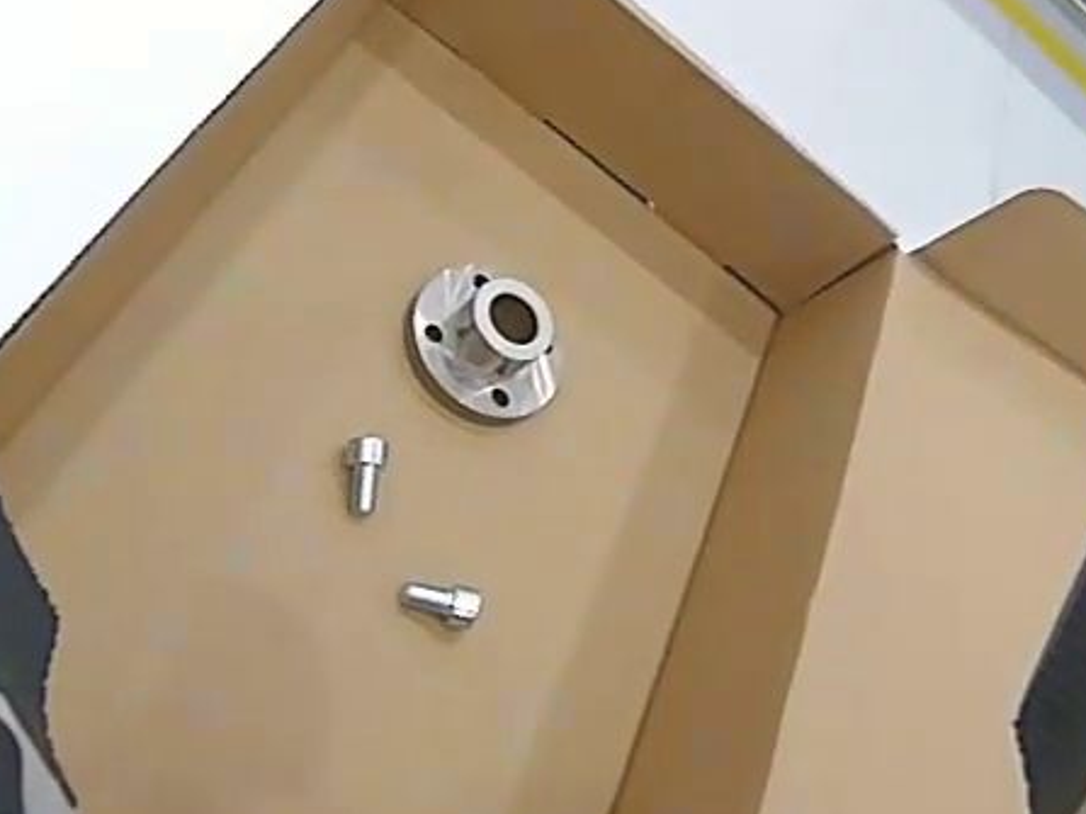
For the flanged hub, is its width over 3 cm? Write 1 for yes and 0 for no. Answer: 1
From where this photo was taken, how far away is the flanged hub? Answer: about 35.4 cm
